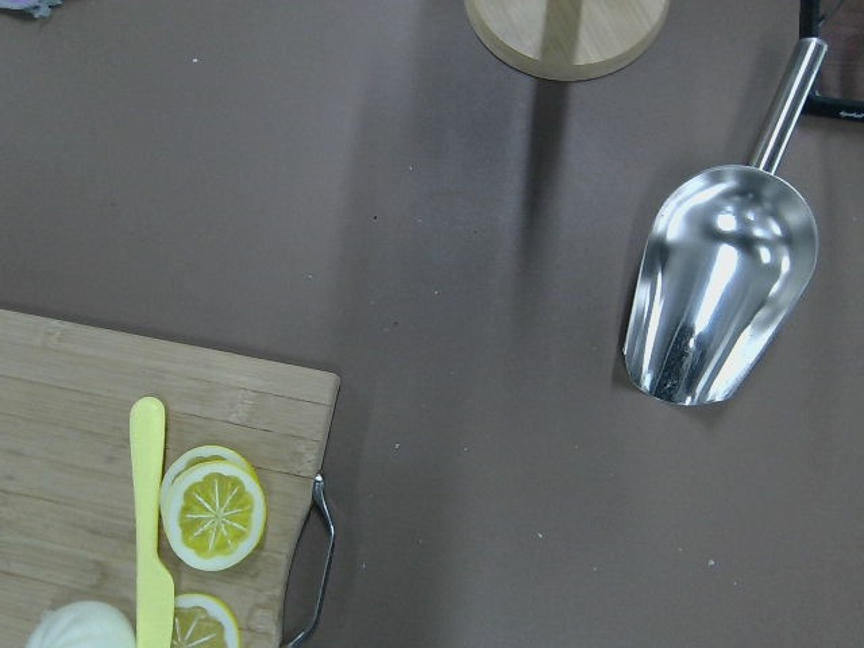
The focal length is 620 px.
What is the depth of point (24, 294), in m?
0.423
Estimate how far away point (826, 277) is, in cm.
41.0
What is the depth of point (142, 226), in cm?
43.2
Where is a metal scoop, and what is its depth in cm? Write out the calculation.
Pixel: (722, 299)
Edge pixels: (698, 174), (817, 254)
Span in pixels = sqrt((817 - 698)**2 + (254 - 174)**2) = 143 px
Physical span ~ 8.4 cm
Depth = focal length * physical span / span in pixels = 620 * 8.4 / 143 = 36.4 cm
